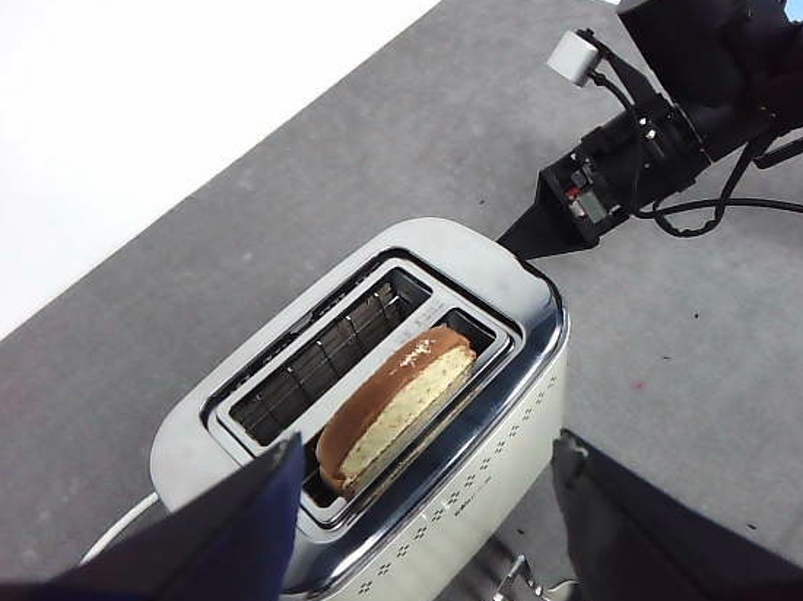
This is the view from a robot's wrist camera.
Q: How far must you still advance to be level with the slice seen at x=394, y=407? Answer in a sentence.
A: Along where the gripper points, the separation between its tips and the slice seen at x=394, y=407 is 17.8cm.
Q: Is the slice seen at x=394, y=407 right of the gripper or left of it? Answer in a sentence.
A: The lateral correction needed for the slice seen at x=394, y=407 is to the left.
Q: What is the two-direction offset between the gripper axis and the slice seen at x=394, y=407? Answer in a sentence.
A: To center the slice seen at x=394, y=407 on the tool axis, the gripper moves 1.7cm left and 8.4cm down.
